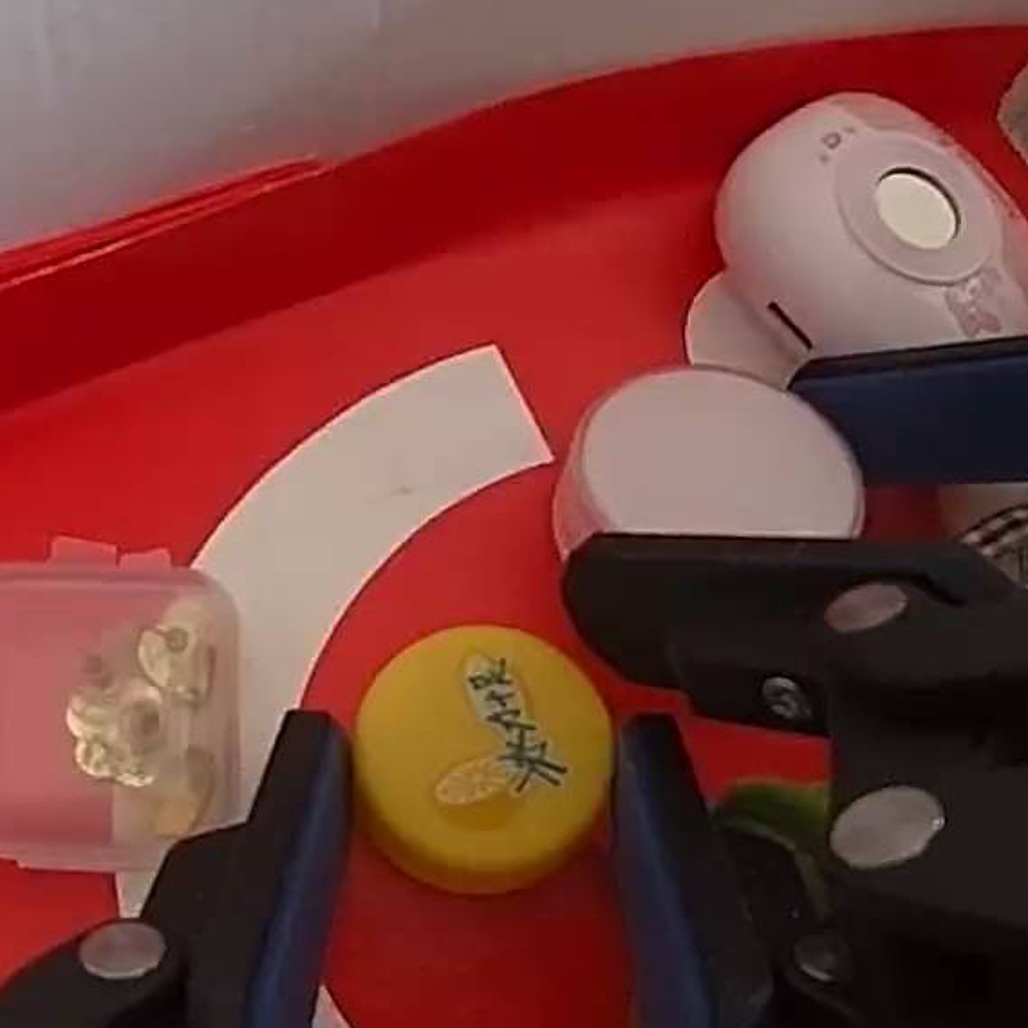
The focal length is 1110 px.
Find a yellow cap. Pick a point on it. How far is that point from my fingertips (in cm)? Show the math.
Where the fingertips would meet: pixel (478, 755), depth ~ 13.1 cm
Yellow cap: pixel (481, 756), depth ~ 11.8 cm
Ahead = object depth - fingertip depth = 11.8 - 13.1 = -1.3 cm
Right of the fingertips ~ 0.0 cm
Down from the fingertips ~ -0.3 cm
Distance = sqrt(ahead**2 + right**2 + down**2) = sqrt((-1.3)**2 + 0.0**2 + (-0.3)**2) = 1.3 cm
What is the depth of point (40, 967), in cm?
7.4
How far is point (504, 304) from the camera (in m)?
0.160
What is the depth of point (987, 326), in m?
0.146
